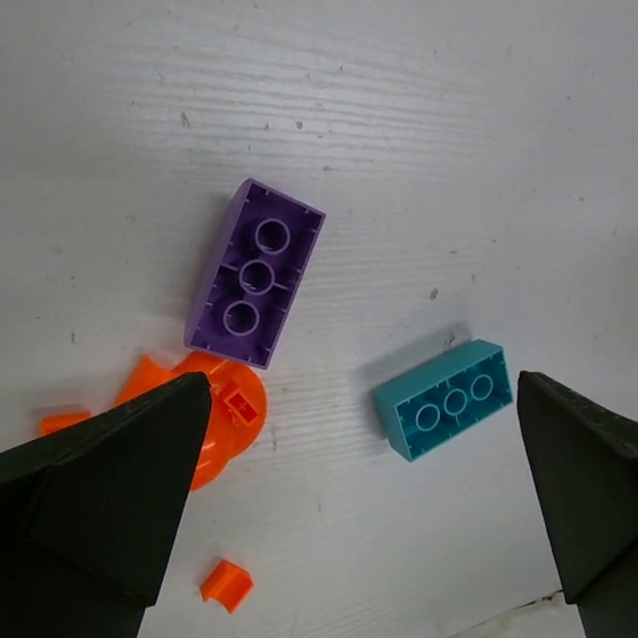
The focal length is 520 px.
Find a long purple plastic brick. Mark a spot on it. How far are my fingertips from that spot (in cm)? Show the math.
Where the fingertips would meet: at (359, 383), depth ≈ 14.9 cm
Long purple plastic brick: at (254, 273), depth ≈ 19.4 cm
Ahead = object depth − fingertip depth = 19.4 − 14.9 = 4.5 cm
Right of the fingertips ≈ -4.1 cm
Down from the fingertips ≈ -3.6 cm
Total distance = √(ahead² + right² + down²) = √(4.5² + (-4.1)² + (-3.6)²) = 7.1 cm
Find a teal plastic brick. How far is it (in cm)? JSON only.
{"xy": [443, 400], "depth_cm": 24.1}
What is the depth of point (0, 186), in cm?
16.6
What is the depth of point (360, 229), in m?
0.228
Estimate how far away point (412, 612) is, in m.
0.288
